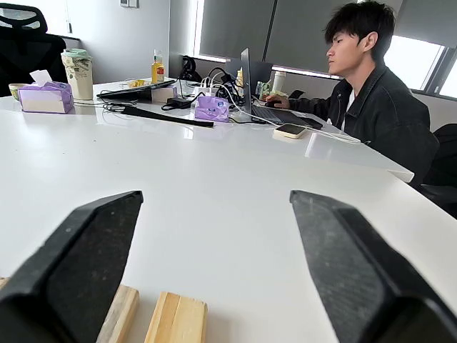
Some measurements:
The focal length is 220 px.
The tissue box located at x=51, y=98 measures 7.4 centimetres across.
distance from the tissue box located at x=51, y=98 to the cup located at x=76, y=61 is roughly 19.4 centimetres
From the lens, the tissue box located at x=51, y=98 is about 52.1 centimetres away.
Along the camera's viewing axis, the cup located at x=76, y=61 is 63.6 centimetres out.
